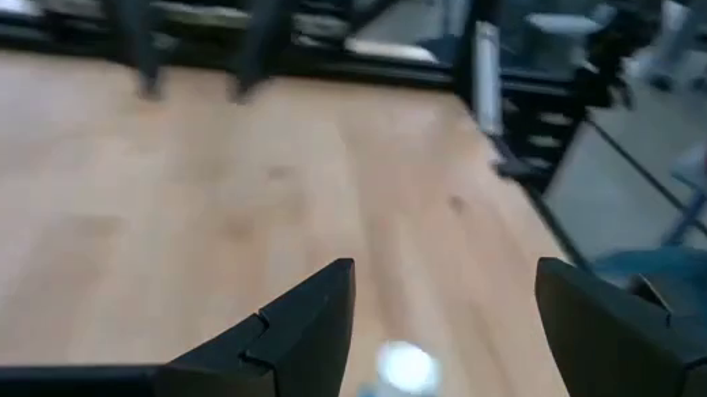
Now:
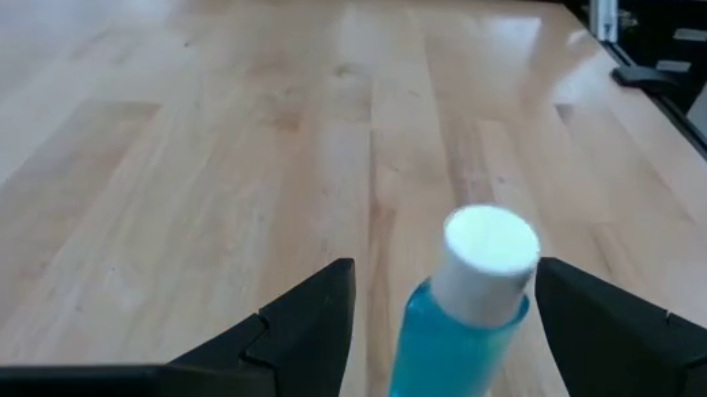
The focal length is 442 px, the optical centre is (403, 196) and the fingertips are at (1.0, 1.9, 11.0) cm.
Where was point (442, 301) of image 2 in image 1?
out of view
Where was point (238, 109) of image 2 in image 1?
[192, 218]
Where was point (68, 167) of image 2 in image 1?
[53, 285]
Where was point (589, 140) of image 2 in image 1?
[475, 229]
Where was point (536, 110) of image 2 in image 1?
[436, 204]
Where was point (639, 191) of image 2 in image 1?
[510, 273]
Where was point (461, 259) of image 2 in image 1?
[393, 384]
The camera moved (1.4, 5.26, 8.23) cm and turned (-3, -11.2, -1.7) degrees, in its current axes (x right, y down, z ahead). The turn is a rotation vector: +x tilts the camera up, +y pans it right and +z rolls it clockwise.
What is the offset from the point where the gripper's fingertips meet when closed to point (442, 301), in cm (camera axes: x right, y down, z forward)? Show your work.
In image 1: out of view, so can't triangulate
Estimated depth ≈ 10.6 cm
Right of the camera = (x - centre x) * depth / focal length = (442 - 403) * 10.6 / 442 = 0.9 cm
Down from the camera = (y - centre y) * depth / focal length = (301 - 196) * 10.6 / 442 = 2.5 cm
From the fingertips = (right, down, depth) - fingertips = (0.9, 2.5, 10.6) - (1.0, 1.9, 11.0) = (-0.1, 0.6, -0.4) cm
Would closing now pinch that exact spot? yes
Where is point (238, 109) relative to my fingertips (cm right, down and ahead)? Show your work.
In image 1: (192, 218)
Lens distortion: small
Without the rotation = (192, 218) rotated by (3, 11.2, 1.7) degrees = (290, 189)
Shift in y = 189 - 109 = 80 px
Pixels from centre = 189 - 196 = -7 px
Depth = (focal length * move down - pixels from centre * move ahead) / shift = (442 * 5.26 - (-7) * 8.23) / 80 = (2324.92 - (-57.61)) / 80 = 2382.53 / 80 = 29.8 cm
Right of the camera = (x - centre x) * depth / focal length = (238 - 403) * 29.8 / 442 = -11.1 cm
Down from the camera = (y - centre y) * depth / focal length = (109 - 196) * 29.8 / 442 = -5.9 cm
From the fingertips = (right, down, depth) - fingertips = (-11.1, -5.9, 29.8) - (1.0, 1.9, 11.0) = (-12.1, -7.8, 18.8) cm
Would closing now pinch that exact spot? no
